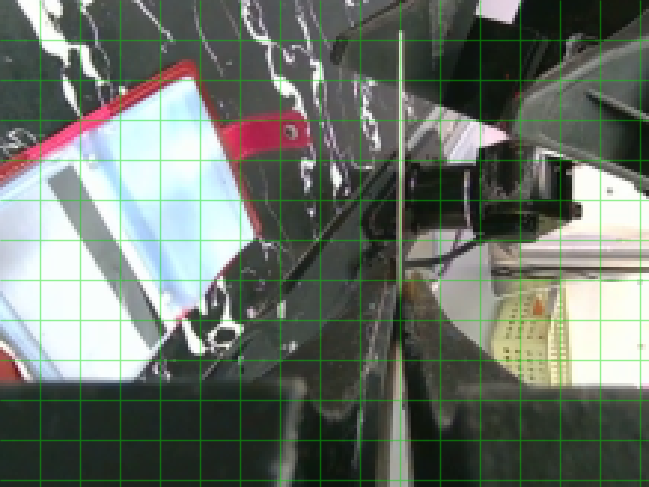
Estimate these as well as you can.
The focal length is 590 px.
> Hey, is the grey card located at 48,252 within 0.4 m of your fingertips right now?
yes
